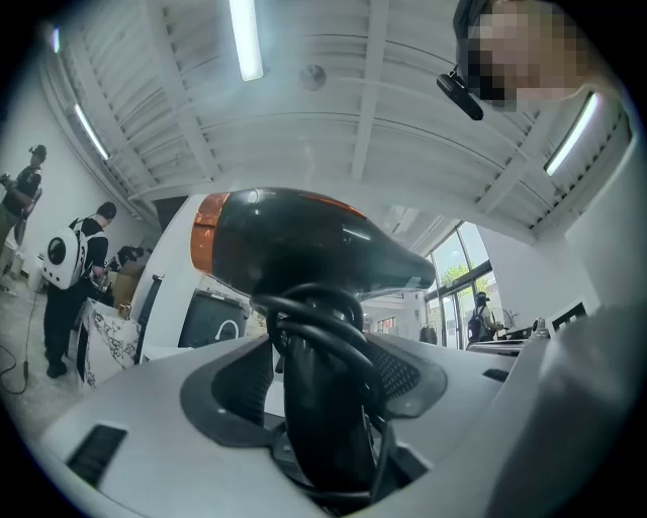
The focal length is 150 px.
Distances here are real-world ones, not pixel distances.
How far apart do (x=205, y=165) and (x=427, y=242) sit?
7002 mm

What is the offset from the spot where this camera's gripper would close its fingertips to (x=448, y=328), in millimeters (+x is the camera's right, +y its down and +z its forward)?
(4270, 2282, 3909)

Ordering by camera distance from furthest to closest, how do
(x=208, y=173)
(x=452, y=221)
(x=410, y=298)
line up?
(x=410, y=298) → (x=452, y=221) → (x=208, y=173)

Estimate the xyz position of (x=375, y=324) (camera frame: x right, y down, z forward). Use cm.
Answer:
(295.2, 357.3, 775.4)

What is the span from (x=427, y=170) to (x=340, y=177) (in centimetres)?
101.9

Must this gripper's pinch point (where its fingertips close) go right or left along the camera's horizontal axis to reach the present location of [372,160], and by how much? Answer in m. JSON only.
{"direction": "right", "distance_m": 0.545}

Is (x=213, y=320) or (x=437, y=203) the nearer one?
(x=213, y=320)

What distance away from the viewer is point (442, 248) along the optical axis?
502.1cm

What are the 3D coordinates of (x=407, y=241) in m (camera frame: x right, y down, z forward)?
(3.640, -0.768, 5.925)

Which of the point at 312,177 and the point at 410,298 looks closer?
the point at 312,177

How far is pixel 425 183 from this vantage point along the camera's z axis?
1.531m

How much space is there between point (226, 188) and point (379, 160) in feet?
5.798

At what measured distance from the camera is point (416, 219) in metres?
5.195

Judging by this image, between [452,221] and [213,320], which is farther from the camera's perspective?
[452,221]

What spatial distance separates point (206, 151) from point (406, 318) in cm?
810.8

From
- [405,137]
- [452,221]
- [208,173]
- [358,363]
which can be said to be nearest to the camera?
[358,363]

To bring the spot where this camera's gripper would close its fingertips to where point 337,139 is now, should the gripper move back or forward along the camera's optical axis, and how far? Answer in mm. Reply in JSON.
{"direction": "forward", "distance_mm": 1204}

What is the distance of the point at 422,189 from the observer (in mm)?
1549

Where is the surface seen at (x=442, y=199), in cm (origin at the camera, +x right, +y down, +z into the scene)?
(148.5, -73.7, 152.2)

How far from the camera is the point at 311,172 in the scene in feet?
5.309

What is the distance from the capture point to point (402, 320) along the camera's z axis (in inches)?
248.73

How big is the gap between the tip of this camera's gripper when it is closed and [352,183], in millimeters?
1716

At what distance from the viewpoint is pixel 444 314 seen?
4.382 metres

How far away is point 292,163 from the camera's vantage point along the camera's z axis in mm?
1627

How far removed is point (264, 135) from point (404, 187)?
1681 millimetres

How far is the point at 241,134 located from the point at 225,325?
2.011 meters

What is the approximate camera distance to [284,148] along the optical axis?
4.783ft
